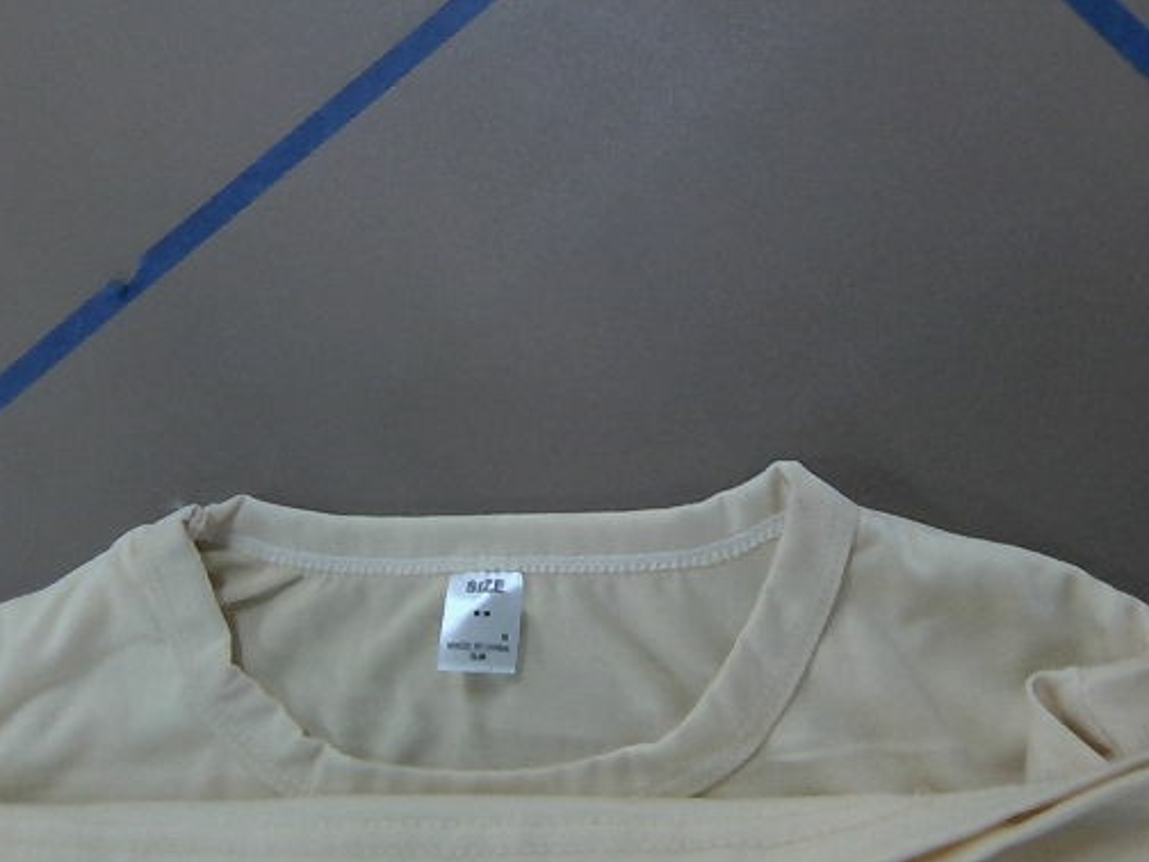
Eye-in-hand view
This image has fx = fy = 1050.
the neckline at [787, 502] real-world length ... 17.2 cm.
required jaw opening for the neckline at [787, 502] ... 7.0 cm.
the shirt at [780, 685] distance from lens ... 25.7 cm.
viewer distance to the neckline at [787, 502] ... 26.5 cm.
